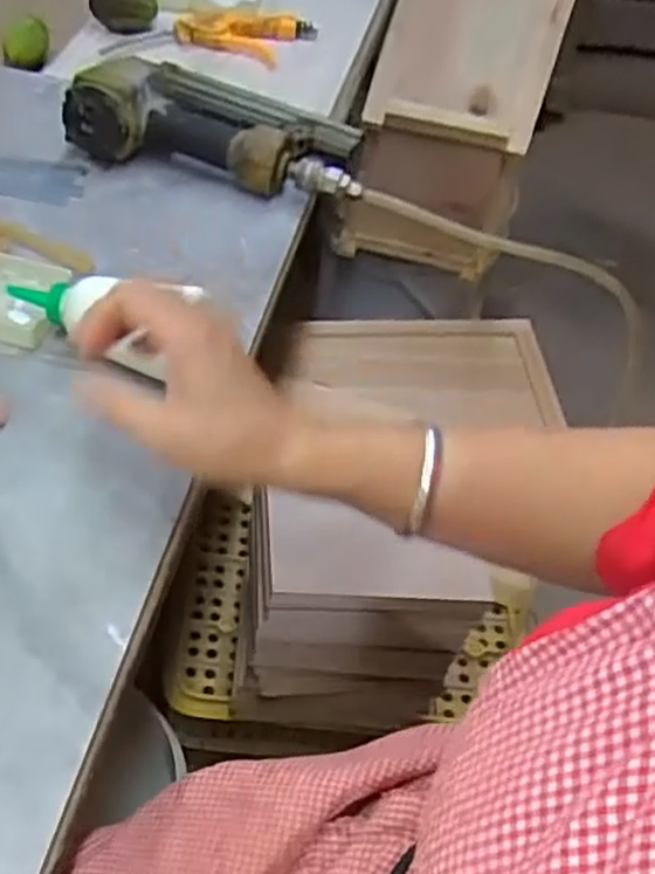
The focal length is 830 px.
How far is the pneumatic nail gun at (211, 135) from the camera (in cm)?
75.2
